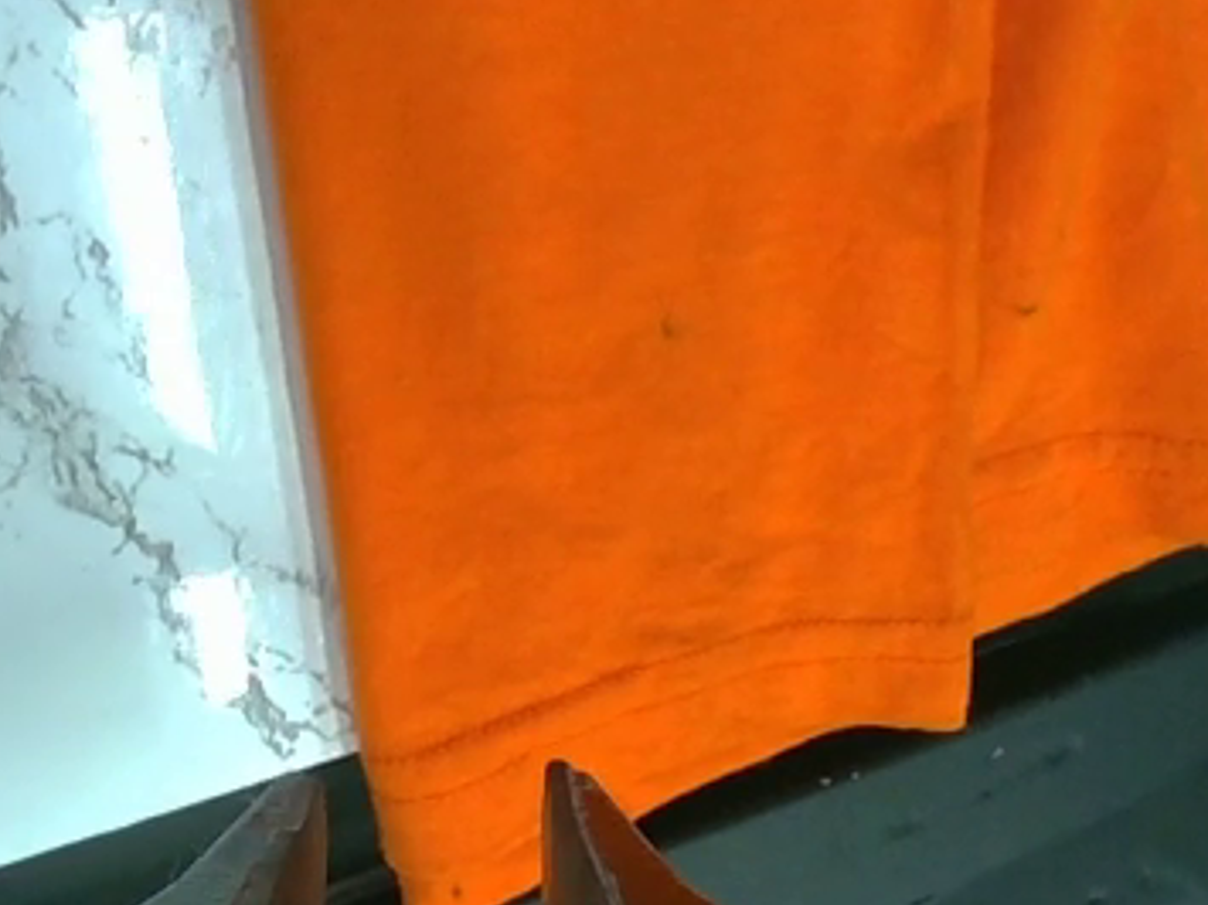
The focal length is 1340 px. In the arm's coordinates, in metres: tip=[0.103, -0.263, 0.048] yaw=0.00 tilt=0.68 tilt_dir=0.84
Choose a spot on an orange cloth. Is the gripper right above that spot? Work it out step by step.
Orange cloth: pixel (811, 216)
Spot straight below the gripper: (283, 678)
Gap right in the picture ≈ 0.079 m
Gap up in the picture ≈ 0.058 m
Picture right, in the arm's axes = (cos(yaw), sin(yaw)) = (cos(0.00), sin(0.00)) = (1.000, 0.000)
Picture up, in the arm's axes = (-sin(yaw), cos(yaw)) = (0.000, 1.000)
Move = gap right × picture right + gap up × picture up = 0.079 × (1.000, 0.000) + 0.058 × (0.000, 1.000) = (0.079, 0.058) m
New position = tip + move = (0.103, -0.263) + (0.079, 0.058) = (0.182, -0.205) m
Distance to move = √(0.079² + 0.058²) = 0.098 m
Lined up (within 0.02 m)? 0.098 ≥ 0.02, so no
